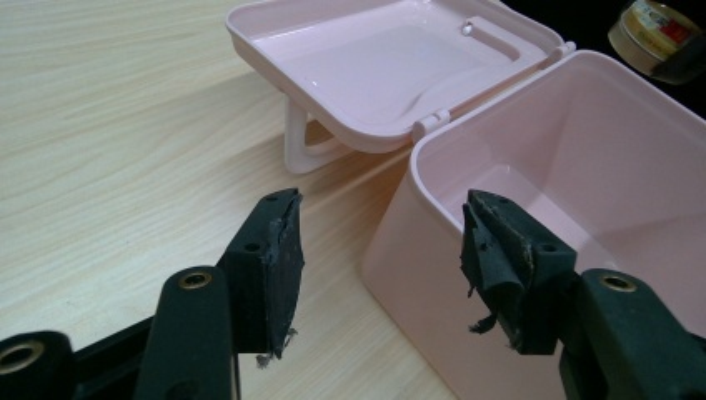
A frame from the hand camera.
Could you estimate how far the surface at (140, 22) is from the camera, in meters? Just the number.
0.367
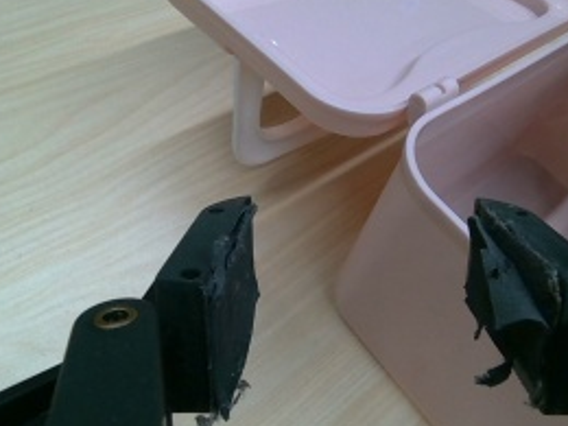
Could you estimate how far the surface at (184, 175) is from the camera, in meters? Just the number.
0.289
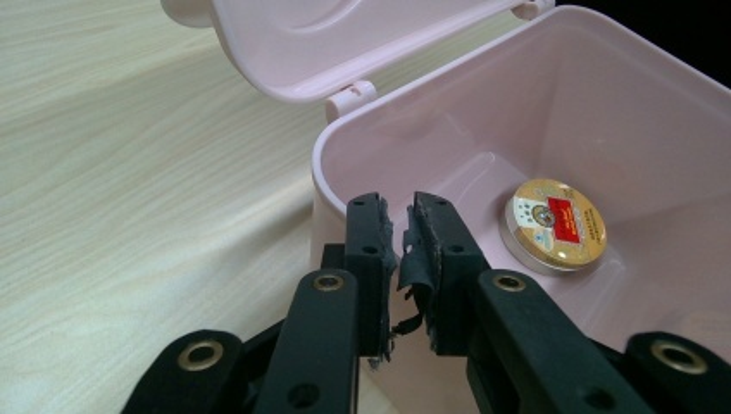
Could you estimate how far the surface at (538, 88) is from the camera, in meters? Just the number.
0.260
